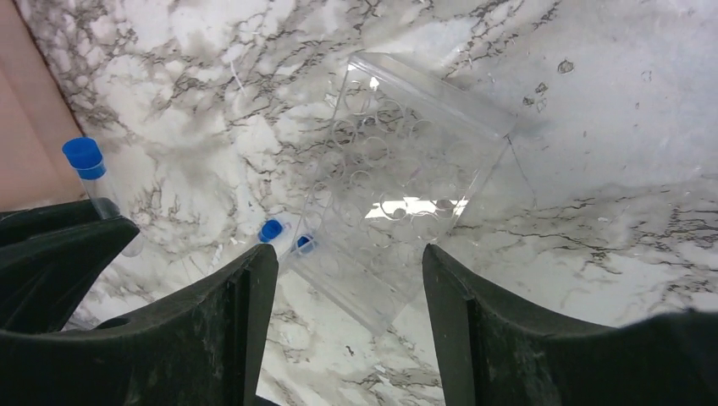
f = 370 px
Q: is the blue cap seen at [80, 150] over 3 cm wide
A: No
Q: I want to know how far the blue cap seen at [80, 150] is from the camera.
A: 15.9 cm
